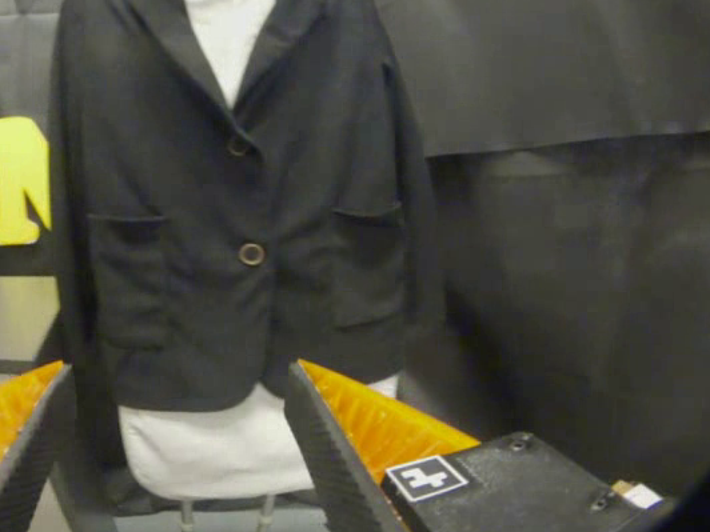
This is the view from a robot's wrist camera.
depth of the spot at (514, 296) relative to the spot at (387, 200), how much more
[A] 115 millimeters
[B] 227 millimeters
B
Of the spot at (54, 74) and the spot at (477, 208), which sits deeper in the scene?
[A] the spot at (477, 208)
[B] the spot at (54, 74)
A
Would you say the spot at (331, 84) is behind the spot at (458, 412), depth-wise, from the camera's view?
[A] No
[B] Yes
A
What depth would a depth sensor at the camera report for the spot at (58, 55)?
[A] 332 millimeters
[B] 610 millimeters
A
